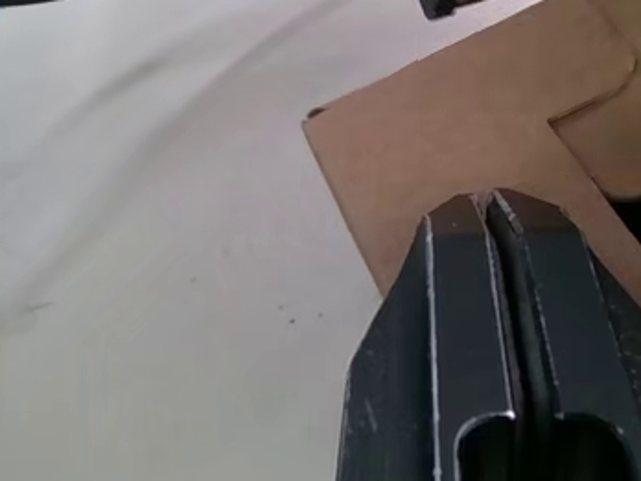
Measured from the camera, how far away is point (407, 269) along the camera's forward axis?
0.272 ft

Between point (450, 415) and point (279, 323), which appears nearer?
point (450, 415)

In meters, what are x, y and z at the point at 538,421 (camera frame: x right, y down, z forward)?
(0.019, 0.015, 0.061)

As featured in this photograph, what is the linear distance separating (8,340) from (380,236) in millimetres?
124

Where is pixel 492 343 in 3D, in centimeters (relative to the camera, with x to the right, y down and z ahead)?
(1.6, 0.9, 6.6)

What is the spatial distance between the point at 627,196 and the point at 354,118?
1.81 inches

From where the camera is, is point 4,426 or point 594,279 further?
point 4,426

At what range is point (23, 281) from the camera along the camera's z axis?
0.203 m

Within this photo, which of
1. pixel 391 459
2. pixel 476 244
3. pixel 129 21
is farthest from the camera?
pixel 129 21

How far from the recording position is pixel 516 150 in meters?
0.110

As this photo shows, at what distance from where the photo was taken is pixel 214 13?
0.231 meters

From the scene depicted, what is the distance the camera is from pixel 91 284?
0.198m

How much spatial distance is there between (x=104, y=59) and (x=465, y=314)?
0.638 feet

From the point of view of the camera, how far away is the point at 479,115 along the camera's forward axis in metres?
0.115

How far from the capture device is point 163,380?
17.8 centimetres

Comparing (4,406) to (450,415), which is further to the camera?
(4,406)

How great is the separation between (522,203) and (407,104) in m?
0.031

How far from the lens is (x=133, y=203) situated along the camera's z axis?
0.209 meters

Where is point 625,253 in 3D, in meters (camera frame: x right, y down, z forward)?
(0.042, 0.002, 0.096)

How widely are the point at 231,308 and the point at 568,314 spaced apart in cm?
12.5

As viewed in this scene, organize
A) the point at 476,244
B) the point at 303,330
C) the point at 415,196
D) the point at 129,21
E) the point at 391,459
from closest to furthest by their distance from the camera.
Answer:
the point at 391,459 < the point at 476,244 < the point at 415,196 < the point at 303,330 < the point at 129,21

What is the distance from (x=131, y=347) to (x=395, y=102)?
9.9 centimetres

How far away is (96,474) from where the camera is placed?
0.556 feet
